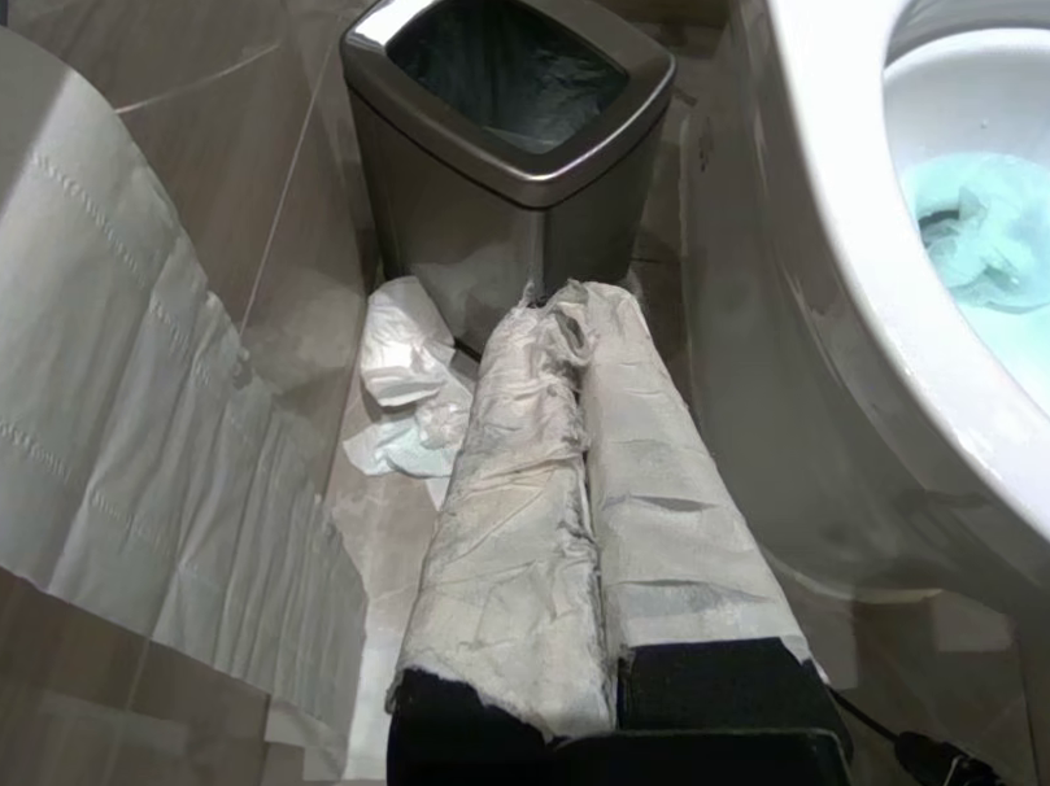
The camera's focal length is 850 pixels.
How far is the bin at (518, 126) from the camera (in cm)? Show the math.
Real size ≈ 27.2 cm
Edges: (372, 200), (666, 52)
Size in pixels = √((666 − 372)² + (200 − 52)²) = 329 px
Distance = focal length × real size ÷ size in pixels = 850 × 27.2 ÷ 329 = 70.3 cm
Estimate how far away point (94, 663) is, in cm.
36.7
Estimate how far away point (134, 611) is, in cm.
23.3
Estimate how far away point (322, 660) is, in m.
0.481
